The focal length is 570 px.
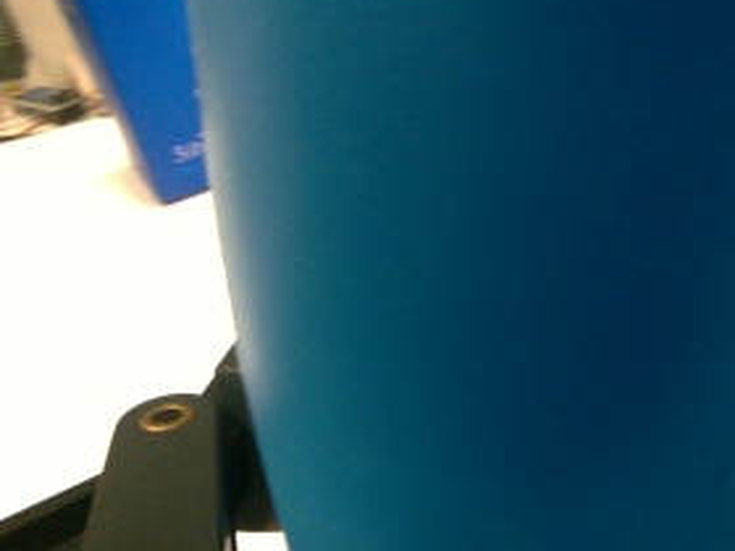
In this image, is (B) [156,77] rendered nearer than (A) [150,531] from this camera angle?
No

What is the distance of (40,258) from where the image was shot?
0.359 metres

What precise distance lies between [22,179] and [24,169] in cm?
2.2

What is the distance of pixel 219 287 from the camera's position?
0.307m

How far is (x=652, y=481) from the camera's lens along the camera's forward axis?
0.145 ft

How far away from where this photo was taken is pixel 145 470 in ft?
0.240

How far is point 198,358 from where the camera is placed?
263 millimetres

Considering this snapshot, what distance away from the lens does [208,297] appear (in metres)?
0.299

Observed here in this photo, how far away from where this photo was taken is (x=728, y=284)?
0.037 meters

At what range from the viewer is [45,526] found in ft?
0.249

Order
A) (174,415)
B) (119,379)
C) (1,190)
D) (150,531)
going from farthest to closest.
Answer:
(1,190), (119,379), (174,415), (150,531)

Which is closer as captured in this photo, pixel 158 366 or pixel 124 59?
pixel 158 366

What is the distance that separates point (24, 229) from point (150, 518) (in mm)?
388

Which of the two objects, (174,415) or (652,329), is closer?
(652,329)

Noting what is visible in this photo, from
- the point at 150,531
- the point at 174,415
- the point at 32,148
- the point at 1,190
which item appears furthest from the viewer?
the point at 32,148

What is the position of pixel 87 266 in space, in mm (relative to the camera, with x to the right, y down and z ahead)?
(-158, -5, 343)

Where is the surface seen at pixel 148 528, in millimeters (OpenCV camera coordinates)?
(-23, 27, 64)

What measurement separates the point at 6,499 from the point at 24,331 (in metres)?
0.106

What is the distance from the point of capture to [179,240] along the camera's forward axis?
0.352 metres

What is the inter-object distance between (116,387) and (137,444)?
0.196m

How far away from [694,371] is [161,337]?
0.270m

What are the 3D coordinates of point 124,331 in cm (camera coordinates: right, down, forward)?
(-11.6, 2.7, 28.7)

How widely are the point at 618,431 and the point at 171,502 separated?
51 millimetres
